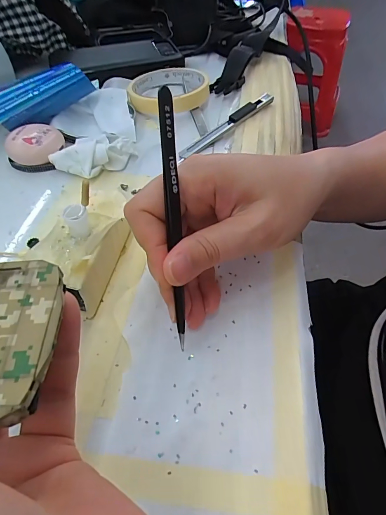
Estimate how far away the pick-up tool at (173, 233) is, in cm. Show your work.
Opposite edges: (165, 85), (181, 350)
Real size parallel to the image plane ~ 13.6 cm
Apparent size = sqrt((181 - 165)**2 + (350 - 85)**2) = 265 px
Focal length ~ 330 px
Distance = focal length * real size / apparent size = 330 * 13.6 / 265 = 16.9 cm
